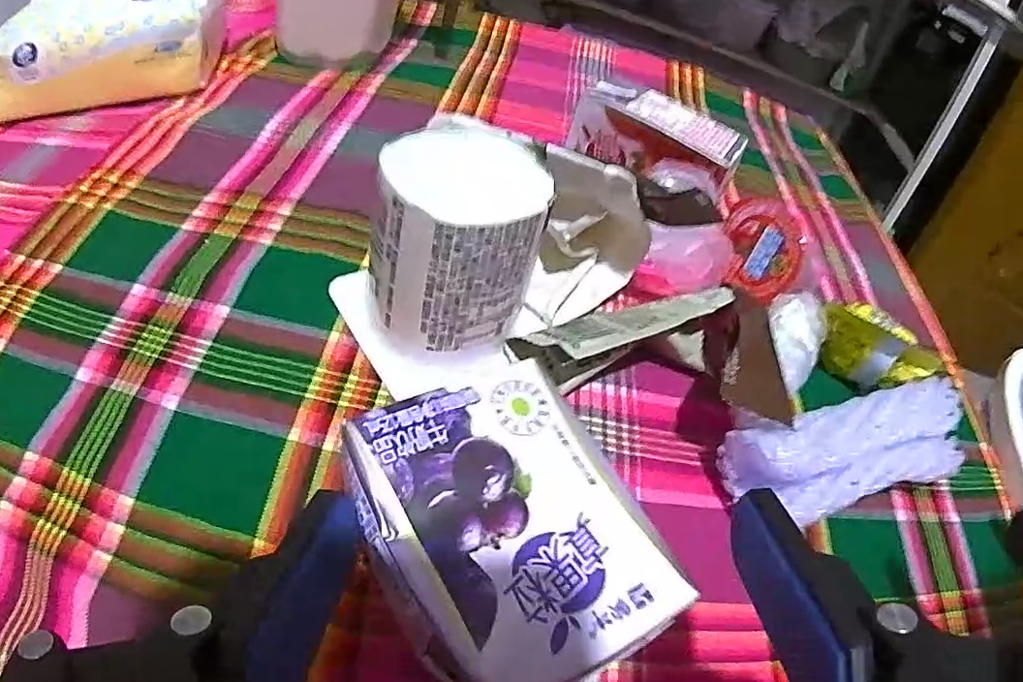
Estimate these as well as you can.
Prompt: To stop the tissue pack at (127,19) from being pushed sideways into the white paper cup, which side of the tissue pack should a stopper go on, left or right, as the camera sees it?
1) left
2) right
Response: 2

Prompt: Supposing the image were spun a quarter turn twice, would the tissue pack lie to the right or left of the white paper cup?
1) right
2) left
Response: 1

